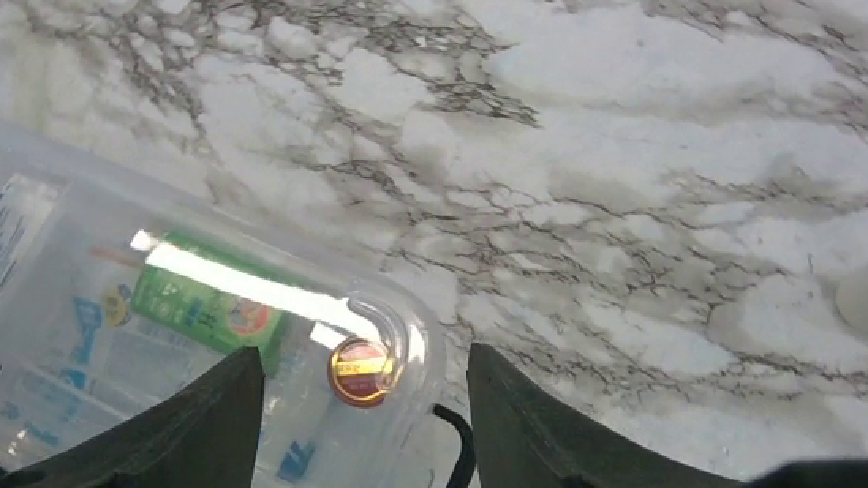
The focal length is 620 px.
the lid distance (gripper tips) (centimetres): 15
